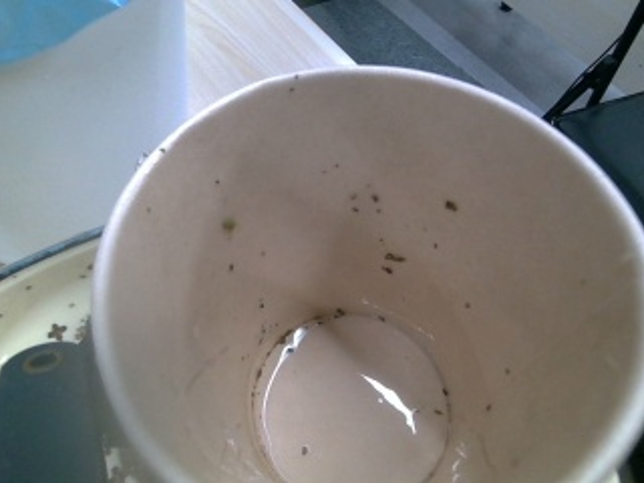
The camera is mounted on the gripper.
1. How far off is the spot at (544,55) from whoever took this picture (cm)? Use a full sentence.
The spot at (544,55) sits 171.0 centimetres from the camera.
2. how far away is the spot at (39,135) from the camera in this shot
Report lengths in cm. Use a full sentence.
The camera is separated from the spot at (39,135) by 20.0 centimetres.
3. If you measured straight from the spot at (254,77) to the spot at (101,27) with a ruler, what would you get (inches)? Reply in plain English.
Straight-line distance, the spot at (254,77) to the spot at (101,27): 9.5 inches.
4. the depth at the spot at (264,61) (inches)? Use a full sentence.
From the lens, the spot at (264,61) is about 16.9 inches away.
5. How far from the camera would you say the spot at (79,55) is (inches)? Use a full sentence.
The depth of the spot at (79,55) is 7.3 inches.
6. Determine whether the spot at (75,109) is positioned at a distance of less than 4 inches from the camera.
No
